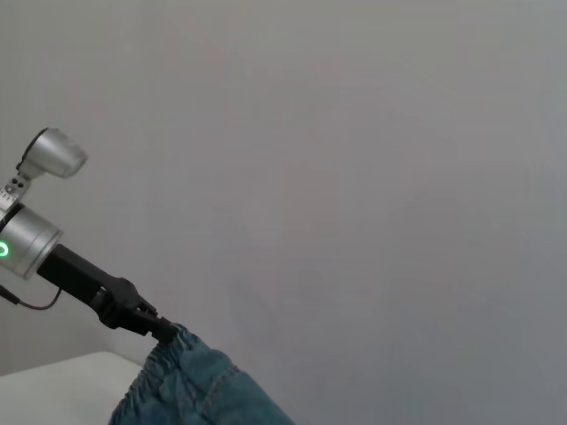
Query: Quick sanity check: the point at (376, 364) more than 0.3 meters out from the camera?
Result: yes
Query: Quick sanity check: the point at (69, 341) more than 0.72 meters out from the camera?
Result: yes
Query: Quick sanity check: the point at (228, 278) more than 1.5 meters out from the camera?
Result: no
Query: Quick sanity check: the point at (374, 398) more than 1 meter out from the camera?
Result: no
